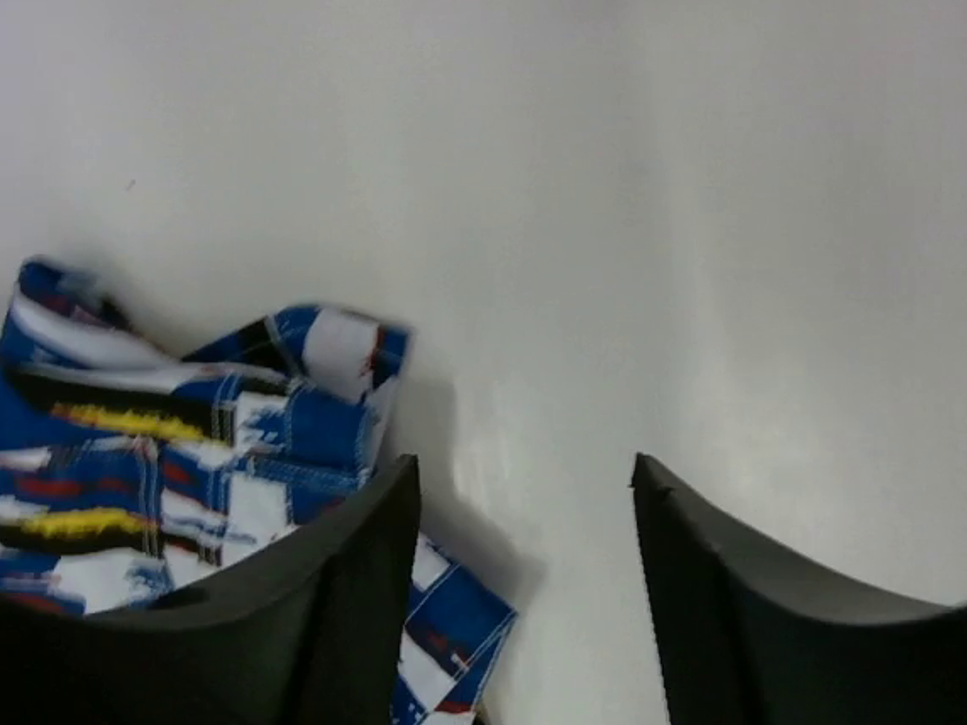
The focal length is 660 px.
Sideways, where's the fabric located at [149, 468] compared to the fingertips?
left: 18.6 cm
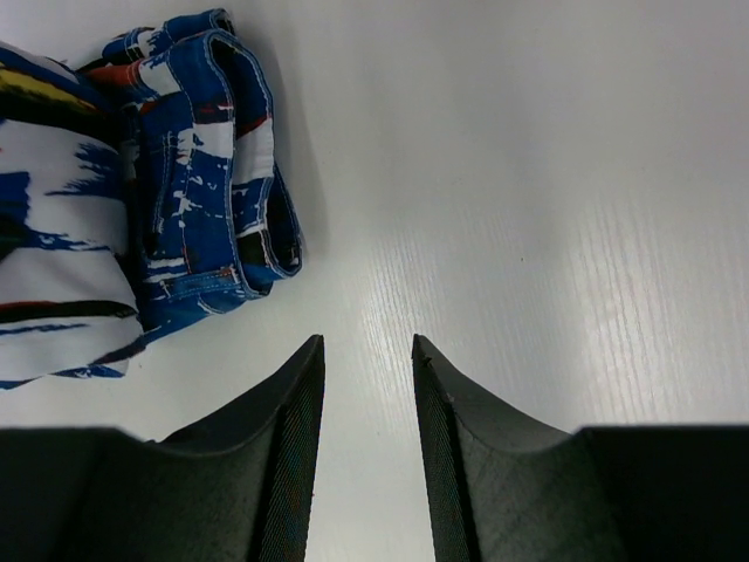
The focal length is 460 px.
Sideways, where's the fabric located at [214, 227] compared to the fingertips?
left: 8.9 cm
